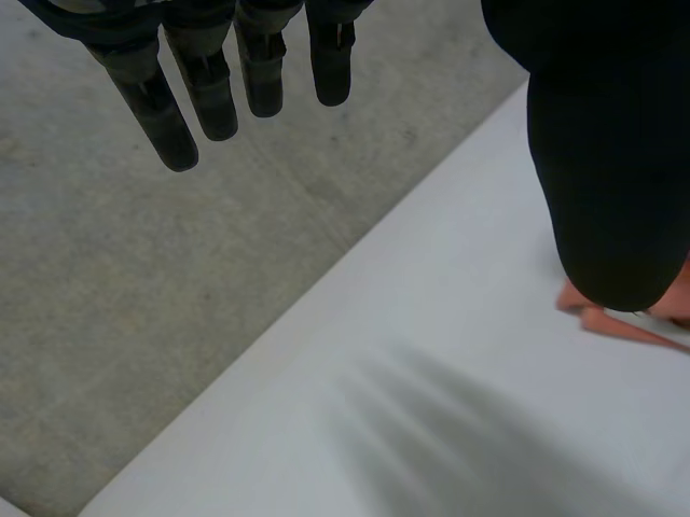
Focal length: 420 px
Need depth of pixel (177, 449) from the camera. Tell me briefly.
Looking through the camera, pixel (177, 449) is about 52.5 cm away.
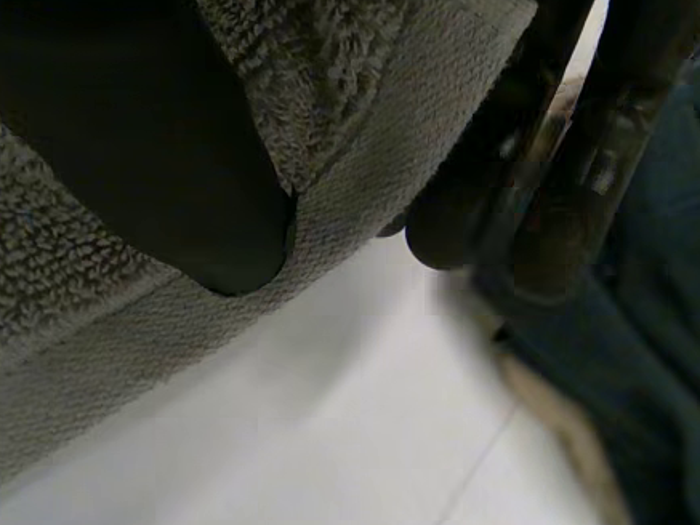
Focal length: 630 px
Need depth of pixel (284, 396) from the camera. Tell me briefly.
Looking through the camera, pixel (284, 396) is about 19.0 cm away.
